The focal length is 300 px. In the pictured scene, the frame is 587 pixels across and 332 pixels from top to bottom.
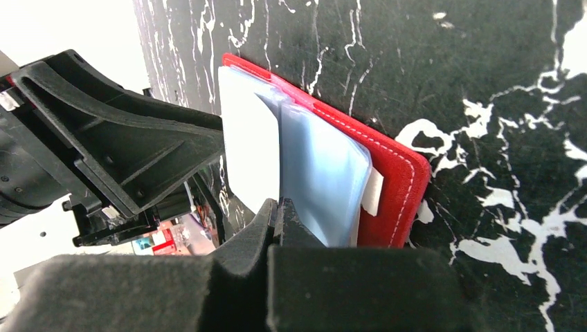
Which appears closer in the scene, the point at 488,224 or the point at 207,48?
the point at 488,224

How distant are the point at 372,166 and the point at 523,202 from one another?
0.158ft

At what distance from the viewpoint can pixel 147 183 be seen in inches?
8.15

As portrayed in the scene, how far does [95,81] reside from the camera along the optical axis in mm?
203

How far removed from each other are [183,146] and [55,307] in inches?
7.51

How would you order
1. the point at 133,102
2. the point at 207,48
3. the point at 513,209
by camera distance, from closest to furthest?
the point at 513,209
the point at 133,102
the point at 207,48

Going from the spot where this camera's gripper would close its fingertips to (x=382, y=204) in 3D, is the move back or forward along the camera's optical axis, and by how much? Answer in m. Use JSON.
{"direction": "back", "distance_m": 0.037}

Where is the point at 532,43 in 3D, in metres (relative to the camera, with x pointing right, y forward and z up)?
(0.051, 0.063, 0.027)

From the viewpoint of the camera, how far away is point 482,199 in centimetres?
8.3

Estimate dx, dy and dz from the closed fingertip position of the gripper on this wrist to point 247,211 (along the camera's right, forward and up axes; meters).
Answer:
(-0.034, 0.121, -0.021)

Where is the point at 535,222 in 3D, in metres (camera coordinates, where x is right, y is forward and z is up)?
(0.059, 0.073, -0.013)

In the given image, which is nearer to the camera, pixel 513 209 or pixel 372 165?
pixel 513 209

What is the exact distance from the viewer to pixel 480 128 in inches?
3.05

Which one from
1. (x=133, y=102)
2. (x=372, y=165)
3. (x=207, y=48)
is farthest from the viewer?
(x=207, y=48)

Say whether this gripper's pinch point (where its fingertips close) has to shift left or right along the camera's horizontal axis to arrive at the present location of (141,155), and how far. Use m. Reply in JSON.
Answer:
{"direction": "left", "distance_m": 0.094}

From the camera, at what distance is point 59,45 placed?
512 mm

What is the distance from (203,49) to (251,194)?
0.132 meters

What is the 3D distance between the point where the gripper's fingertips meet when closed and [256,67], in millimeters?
80

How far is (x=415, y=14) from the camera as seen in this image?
8.4cm

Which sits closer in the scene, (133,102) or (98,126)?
(98,126)

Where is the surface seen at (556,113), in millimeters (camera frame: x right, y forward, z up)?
(56, 63, 12)

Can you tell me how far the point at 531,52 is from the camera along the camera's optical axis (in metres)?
0.064

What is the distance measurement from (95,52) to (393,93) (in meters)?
0.628

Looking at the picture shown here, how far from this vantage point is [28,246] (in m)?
0.350

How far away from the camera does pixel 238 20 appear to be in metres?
0.178

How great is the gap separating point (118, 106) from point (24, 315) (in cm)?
20.4

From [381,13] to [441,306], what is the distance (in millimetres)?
90
